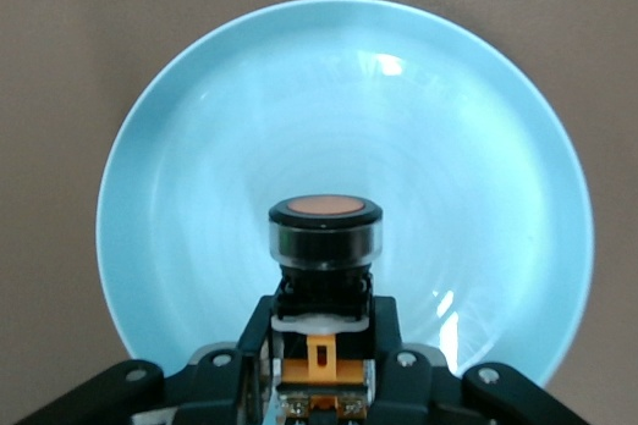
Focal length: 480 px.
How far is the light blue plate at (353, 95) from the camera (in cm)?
17.6
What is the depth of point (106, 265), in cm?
18.0
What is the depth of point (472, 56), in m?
0.17
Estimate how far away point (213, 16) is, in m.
0.18
